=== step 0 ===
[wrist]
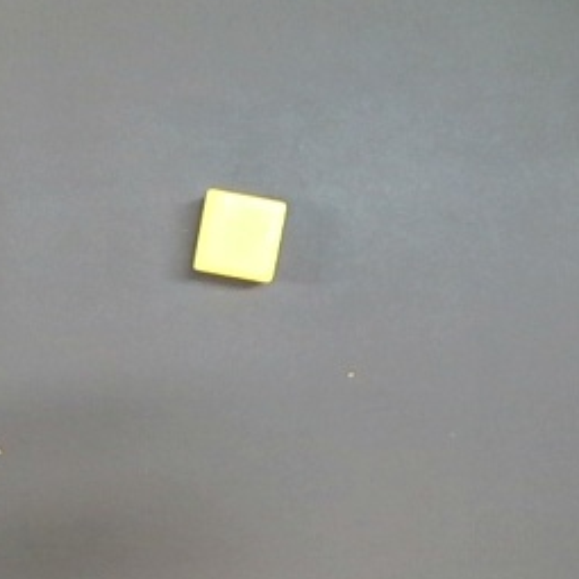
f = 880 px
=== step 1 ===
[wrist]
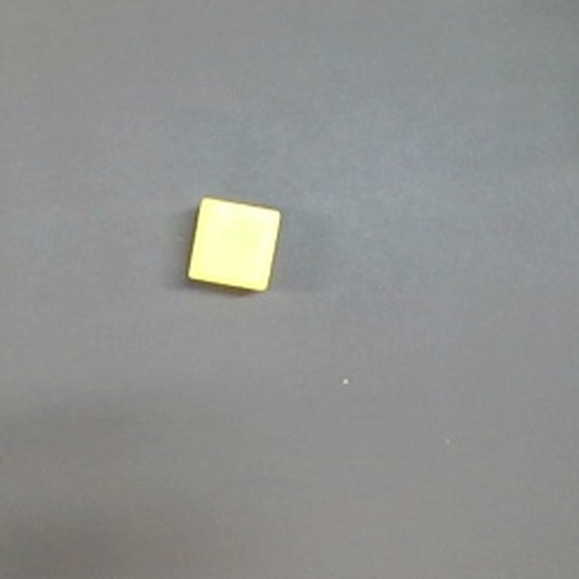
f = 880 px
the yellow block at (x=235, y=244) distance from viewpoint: 21.4 inches
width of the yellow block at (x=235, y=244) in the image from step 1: 2.1 inches
